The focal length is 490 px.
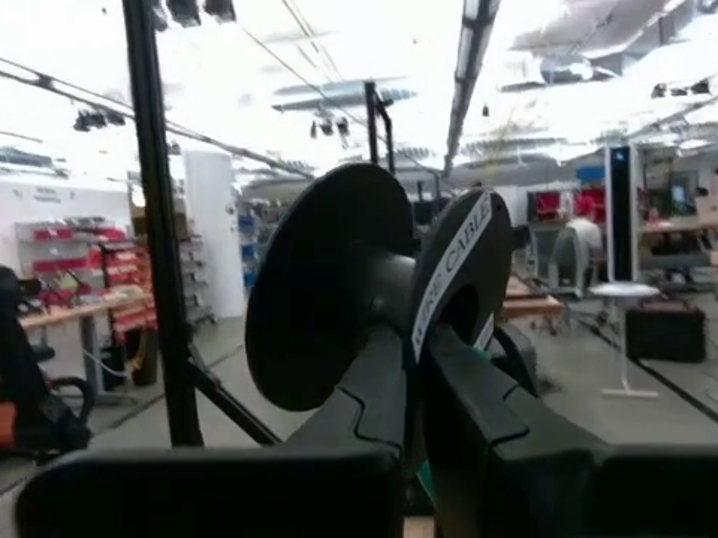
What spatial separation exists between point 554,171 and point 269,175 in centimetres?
337.6

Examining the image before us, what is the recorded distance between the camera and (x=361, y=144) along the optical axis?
5.778 meters

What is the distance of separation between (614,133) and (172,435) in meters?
5.995

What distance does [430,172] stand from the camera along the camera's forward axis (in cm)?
552.6

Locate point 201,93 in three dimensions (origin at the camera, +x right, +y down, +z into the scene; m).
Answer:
(-1.781, -1.986, 5.421)

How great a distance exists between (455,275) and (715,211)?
6.305m

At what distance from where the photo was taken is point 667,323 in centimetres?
422.0

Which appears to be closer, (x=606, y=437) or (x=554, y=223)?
(x=606, y=437)

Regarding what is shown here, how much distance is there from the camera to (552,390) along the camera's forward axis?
3566 mm

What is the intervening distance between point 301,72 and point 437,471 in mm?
5670

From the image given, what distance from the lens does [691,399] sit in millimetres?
3224

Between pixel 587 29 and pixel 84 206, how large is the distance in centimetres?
553.0

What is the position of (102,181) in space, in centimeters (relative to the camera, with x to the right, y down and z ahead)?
(-281.3, -96.1, 526.2)

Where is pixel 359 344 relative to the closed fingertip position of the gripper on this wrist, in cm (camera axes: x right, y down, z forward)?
(-1.0, 0.1, 0.9)

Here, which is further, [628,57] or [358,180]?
[628,57]

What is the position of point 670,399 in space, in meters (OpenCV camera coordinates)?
(2.118, 0.888, 3.254)

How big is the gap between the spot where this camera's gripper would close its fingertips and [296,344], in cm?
2.9

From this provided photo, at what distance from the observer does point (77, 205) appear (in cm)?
502.9

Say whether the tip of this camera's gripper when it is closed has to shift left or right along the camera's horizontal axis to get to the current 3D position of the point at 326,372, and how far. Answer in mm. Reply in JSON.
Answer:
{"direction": "left", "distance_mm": 19}

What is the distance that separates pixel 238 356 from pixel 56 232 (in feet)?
6.822

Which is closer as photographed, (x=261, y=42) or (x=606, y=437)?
(x=606, y=437)

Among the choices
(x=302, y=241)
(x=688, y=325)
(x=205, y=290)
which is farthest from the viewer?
(x=205, y=290)

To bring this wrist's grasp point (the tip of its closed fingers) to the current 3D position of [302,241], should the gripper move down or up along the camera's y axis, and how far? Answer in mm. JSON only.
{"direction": "up", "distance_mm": 25}

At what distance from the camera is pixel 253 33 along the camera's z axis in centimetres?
468.5

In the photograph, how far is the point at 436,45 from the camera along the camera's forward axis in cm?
507.1

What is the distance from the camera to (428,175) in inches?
217.36

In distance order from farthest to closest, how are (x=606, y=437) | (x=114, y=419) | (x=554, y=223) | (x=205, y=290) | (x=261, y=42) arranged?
(x=205, y=290) > (x=554, y=223) > (x=261, y=42) > (x=114, y=419) > (x=606, y=437)
